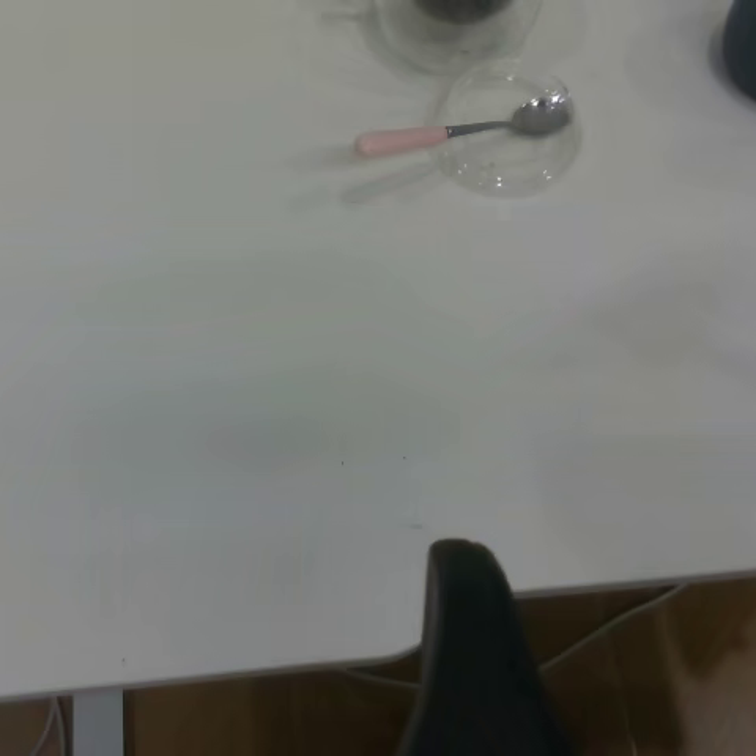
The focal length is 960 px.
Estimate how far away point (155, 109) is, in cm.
58.8
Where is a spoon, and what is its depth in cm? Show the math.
Location: (542, 117)
Endpoints: (361, 154), (570, 109)
Span in pixels = sqrt((570 - 361)^2 + (154 - 109)^2) = 214 px
True span: about 13.0 cm
Distance = focal length * true span / span in pixels = 960 * 13.0 / 214 = 58.3 cm
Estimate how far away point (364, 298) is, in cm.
52.9
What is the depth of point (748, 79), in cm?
58.2
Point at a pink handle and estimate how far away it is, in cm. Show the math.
Location: (377, 142)
Endpoints: (355, 147), (447, 134)
Span in pixels = sqrt((447 - 355)^2 + (147 - 134)^2) = 93 px
True span: about 5.6 cm
Distance = focal length * true span / span in pixels = 960 * 5.6 / 93 = 57.8 cm
